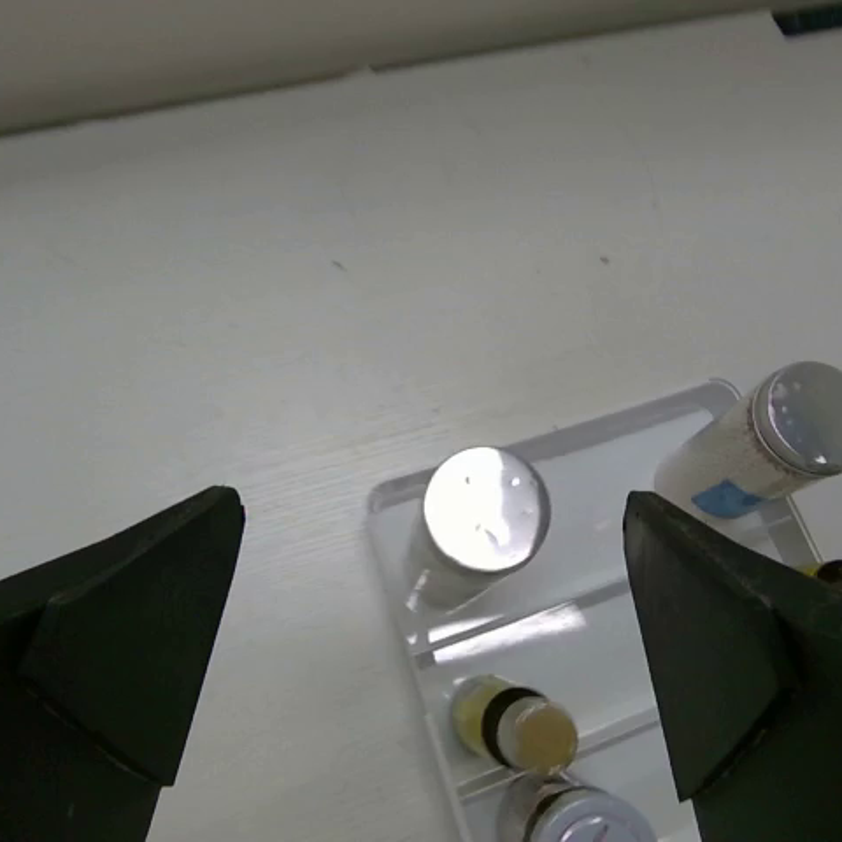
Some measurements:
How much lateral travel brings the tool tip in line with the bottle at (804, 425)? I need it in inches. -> My estimate is 7.0 inches right.
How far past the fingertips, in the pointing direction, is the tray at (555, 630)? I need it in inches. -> Approx. 3.8 inches.
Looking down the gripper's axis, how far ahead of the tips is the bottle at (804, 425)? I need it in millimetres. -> Around 135 millimetres forward.
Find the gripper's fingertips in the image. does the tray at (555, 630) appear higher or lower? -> In the image, the tray at (555, 630) appears lower than the gripper's fingertips.
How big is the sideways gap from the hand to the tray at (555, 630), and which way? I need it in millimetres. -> Around 70 millimetres right.
